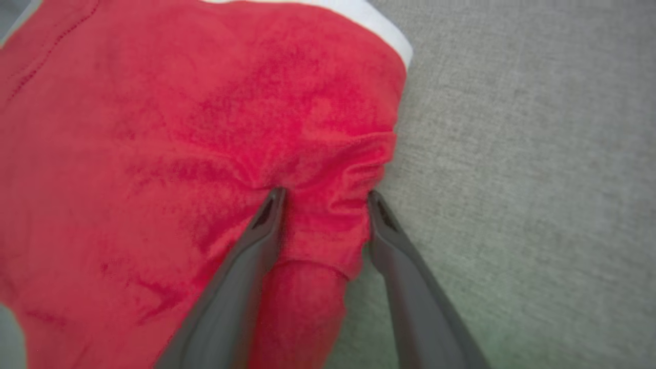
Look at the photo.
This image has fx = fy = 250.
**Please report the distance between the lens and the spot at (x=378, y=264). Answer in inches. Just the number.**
3

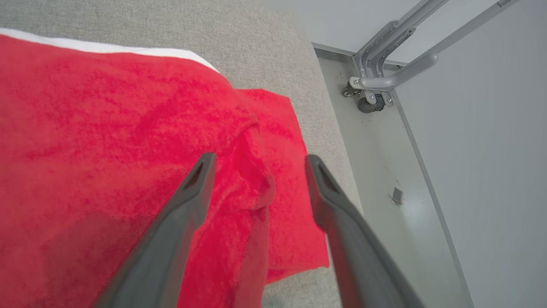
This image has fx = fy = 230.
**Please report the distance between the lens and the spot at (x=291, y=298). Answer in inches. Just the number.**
7

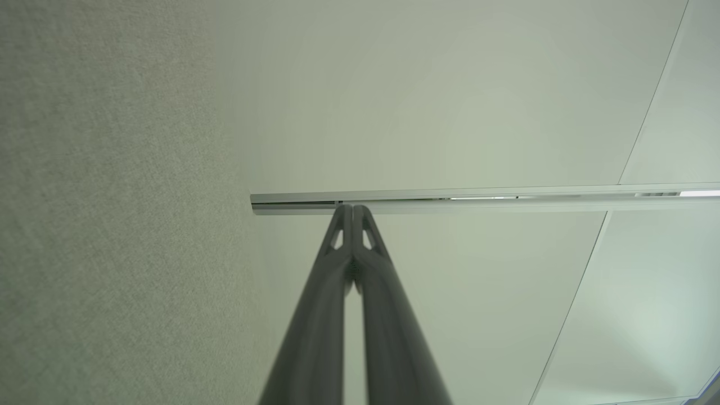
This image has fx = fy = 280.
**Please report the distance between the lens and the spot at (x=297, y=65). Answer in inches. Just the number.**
24

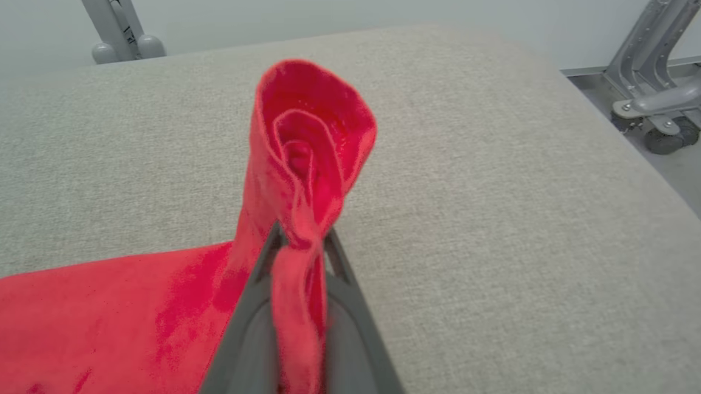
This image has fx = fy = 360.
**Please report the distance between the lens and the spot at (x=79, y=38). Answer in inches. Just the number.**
21

